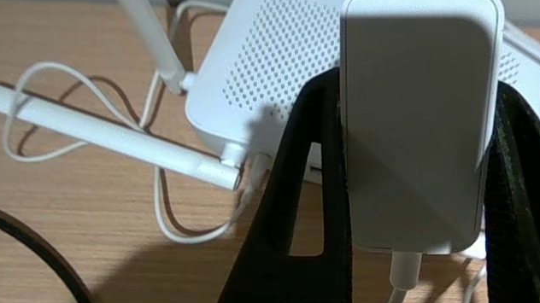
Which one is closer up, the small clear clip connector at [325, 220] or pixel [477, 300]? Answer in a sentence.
There isn't a small clear clip connector in this view.

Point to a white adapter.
[416, 125]

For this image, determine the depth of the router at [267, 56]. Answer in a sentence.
It's 33.6 cm away.

